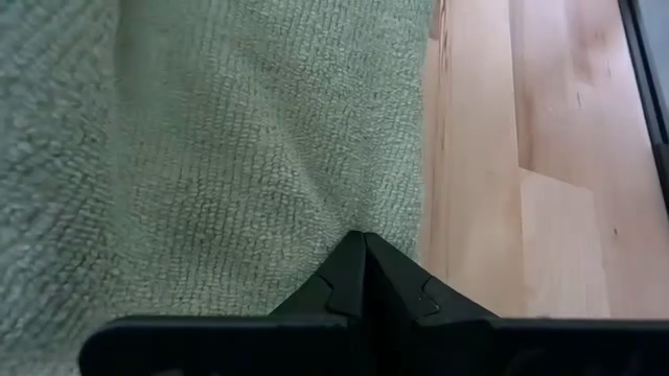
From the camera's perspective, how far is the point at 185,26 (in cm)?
11.2

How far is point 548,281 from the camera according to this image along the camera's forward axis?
5.00 inches

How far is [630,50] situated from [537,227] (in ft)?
0.464

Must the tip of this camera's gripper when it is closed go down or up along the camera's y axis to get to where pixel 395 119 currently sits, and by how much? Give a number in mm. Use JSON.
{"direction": "up", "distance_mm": 46}

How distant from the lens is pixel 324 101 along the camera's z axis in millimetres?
120

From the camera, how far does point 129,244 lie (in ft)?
0.307

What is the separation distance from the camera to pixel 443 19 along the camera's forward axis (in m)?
0.154

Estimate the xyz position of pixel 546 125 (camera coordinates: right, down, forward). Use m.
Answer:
(0.095, -0.030, 0.153)

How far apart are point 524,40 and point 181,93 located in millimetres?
161

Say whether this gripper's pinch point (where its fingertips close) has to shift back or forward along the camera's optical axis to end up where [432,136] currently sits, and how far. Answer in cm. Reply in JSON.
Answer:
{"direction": "forward", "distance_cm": 2.5}

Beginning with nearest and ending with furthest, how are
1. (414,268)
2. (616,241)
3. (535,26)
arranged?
1. (414,268)
2. (616,241)
3. (535,26)

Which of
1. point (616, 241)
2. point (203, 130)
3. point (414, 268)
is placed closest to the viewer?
point (414, 268)

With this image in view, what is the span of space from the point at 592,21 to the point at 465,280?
0.583 feet

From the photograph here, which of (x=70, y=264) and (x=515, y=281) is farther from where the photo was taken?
(x=515, y=281)

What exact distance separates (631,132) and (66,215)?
239 millimetres

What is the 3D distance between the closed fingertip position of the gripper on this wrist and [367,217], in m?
0.010

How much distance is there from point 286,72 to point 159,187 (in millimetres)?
57

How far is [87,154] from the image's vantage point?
0.309 feet

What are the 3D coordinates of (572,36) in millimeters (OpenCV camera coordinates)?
(126, -83, 180)

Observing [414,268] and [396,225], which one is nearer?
[414,268]

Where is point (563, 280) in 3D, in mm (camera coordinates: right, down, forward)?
(87, 34, 128)

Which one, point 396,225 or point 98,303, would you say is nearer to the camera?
point 98,303

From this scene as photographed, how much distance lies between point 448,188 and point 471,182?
12 mm

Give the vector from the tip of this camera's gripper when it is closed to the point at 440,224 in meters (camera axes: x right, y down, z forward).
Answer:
(0.026, -0.007, 0.010)

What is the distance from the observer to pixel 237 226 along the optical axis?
0.329 ft

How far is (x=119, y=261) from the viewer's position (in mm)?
92

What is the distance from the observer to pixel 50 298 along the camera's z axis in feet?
0.275
